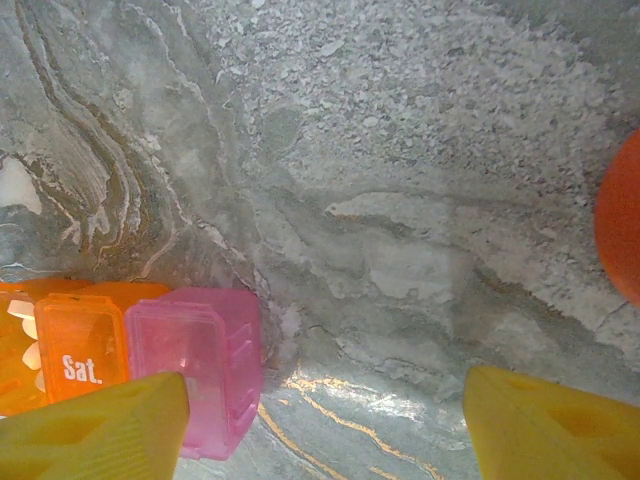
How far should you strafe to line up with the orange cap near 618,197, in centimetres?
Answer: Right 5.9 cm.
